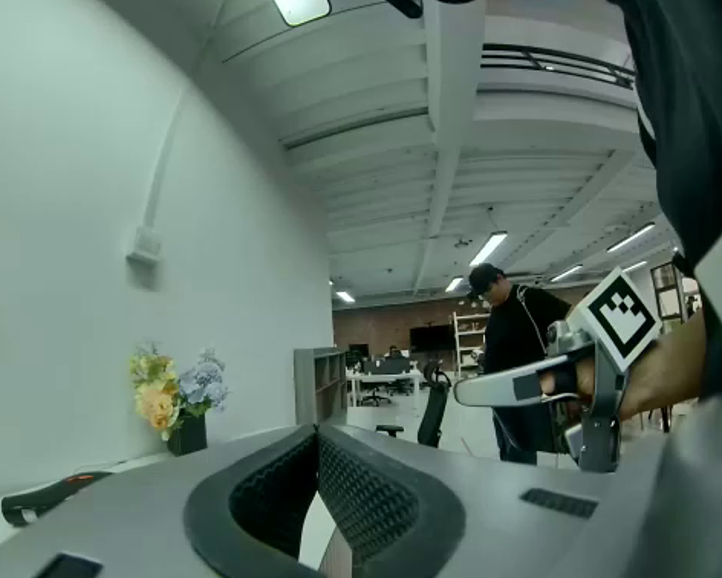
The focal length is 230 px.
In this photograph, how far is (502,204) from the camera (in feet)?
10.64

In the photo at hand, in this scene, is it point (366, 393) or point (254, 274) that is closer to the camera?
point (254, 274)

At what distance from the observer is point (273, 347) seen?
1196 mm

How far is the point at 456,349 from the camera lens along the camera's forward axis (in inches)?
191.44

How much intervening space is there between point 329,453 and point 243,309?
1034 mm

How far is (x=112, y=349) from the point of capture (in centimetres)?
35.6

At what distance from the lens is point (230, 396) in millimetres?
773

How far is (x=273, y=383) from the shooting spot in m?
1.13

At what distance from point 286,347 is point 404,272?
12.805ft

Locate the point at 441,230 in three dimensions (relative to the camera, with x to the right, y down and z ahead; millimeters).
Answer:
(1338, -978, 3827)

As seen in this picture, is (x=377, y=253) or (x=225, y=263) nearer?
(x=225, y=263)

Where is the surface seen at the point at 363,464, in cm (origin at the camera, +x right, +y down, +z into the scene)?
(0.3, 6.3, 7.0)

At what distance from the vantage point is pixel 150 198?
0.52 meters

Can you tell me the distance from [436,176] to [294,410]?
2654 millimetres

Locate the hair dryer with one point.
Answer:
[55, 496]

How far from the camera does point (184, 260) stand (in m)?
0.65

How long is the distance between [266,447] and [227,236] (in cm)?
105.6

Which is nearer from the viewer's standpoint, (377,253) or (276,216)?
(276,216)
